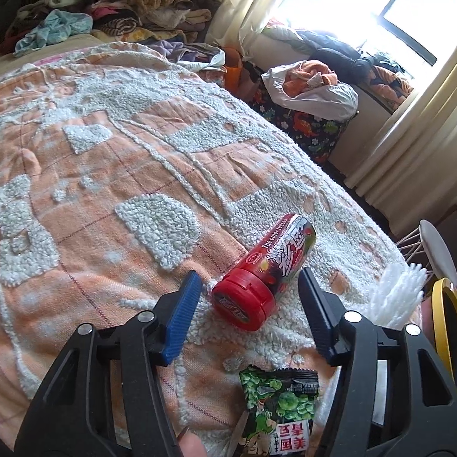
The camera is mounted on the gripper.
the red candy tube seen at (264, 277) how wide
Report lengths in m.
0.030 m
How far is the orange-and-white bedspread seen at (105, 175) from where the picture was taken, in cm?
13.4 cm
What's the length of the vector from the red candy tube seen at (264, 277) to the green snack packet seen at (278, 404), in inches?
3.0 in
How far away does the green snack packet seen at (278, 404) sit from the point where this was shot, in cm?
8.8 cm
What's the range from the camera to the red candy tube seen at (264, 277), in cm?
11.5 cm
